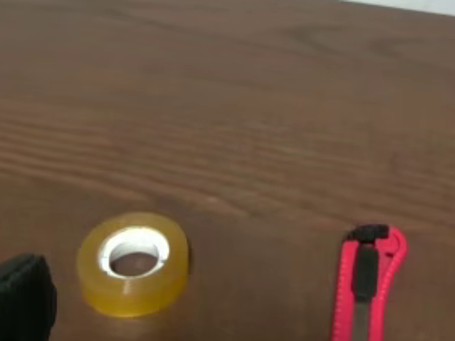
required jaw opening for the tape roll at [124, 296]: 5.5 centimetres
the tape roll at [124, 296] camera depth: 25.8 centimetres
